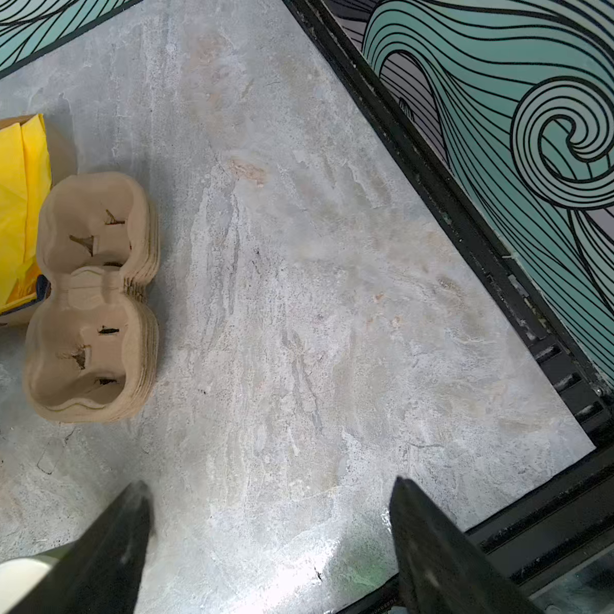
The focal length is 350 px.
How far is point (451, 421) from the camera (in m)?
0.334
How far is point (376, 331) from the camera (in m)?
0.360
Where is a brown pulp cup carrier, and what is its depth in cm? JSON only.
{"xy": [93, 333], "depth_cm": 34.2}
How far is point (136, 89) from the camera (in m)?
0.457
